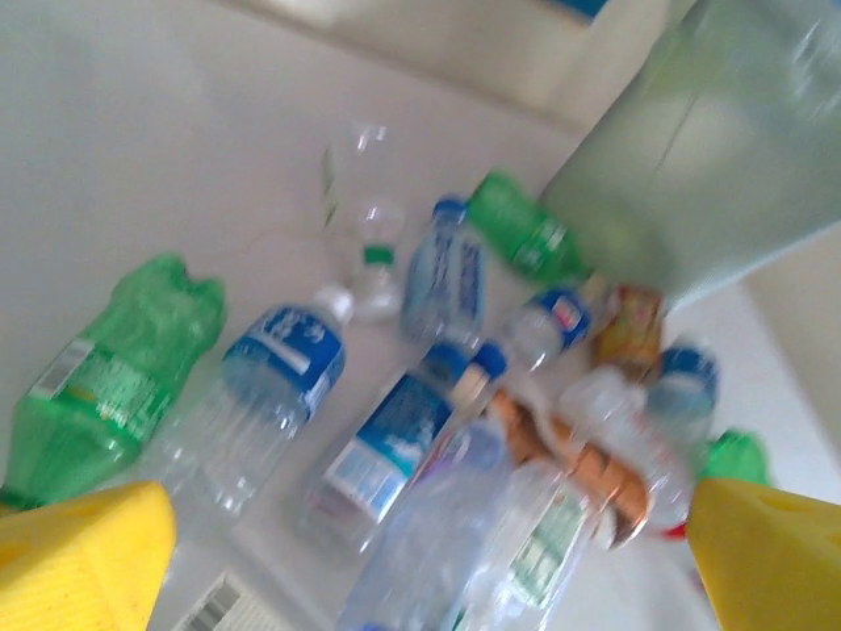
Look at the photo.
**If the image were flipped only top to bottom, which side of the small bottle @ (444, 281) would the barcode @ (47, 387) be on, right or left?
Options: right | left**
left

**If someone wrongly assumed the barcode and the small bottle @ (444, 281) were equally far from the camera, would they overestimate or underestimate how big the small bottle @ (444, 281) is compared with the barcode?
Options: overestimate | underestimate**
underestimate

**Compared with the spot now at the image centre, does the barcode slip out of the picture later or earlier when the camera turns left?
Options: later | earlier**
later

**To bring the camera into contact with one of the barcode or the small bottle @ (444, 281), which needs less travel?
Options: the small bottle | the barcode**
the barcode

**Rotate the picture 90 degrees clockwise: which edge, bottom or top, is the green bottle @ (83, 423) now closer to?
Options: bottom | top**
top

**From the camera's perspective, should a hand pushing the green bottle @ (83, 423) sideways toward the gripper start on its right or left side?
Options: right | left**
left

